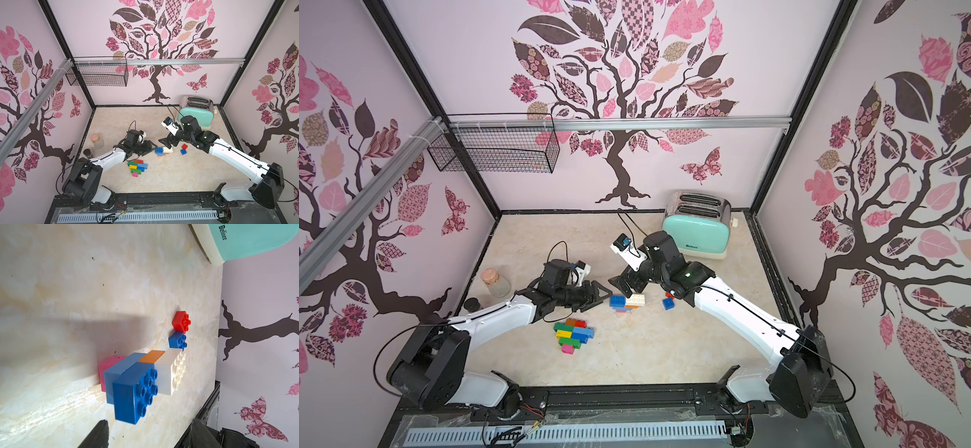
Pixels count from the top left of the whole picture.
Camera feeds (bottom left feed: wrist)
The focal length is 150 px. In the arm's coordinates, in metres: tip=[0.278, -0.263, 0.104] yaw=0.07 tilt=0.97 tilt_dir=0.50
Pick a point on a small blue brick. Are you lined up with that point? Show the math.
Small blue brick: pixel (177, 340)
Where the gripper would land, going straight down: (119, 414)
Offset right in the picture ≈ 0.186 m
Offset up in the picture ≈ 0.037 m
Picture right, in the arm's axes = (cos(yaw), sin(yaw)) = (cos(0.07), sin(0.07)) = (0.998, 0.070)
Picture up, in the arm's axes = (-sin(yaw), cos(yaw)) = (-0.070, 0.998)
Move = offset right × picture right + offset up × picture up = 0.186 × (0.998, 0.070) + 0.037 × (-0.070, 0.998) = (0.183, 0.050) m
Goal = tip + move = (0.278, -0.263) + (0.183, 0.050) = (0.461, -0.213) m
Length of the move = √(0.183² + 0.050²) = 0.190 m
Lined up (within 0.02 m)? 0.190 ≥ 0.02, so no
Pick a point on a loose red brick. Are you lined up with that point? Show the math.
Loose red brick: pixel (180, 322)
Where the gripper would land, going straight down: (119, 414)
Offset right in the picture ≈ 0.196 m
Offset up in the picture ≈ 0.068 m
Picture right, in the arm's axes = (cos(yaw), sin(yaw)) = (cos(0.07), sin(0.07)) = (0.998, 0.070)
Picture up, in the arm's axes = (-sin(yaw), cos(yaw)) = (-0.070, 0.998)
Move = offset right × picture right + offset up × picture up = 0.196 × (0.998, 0.070) + 0.068 × (-0.070, 0.998) = (0.191, 0.082) m
Goal = tip + move = (0.278, -0.263) + (0.191, 0.082) = (0.469, -0.181) m
Length of the move = √(0.191² + 0.082²) = 0.208 m
Lined up (within 0.02 m)? 0.208 ≥ 0.02, so no
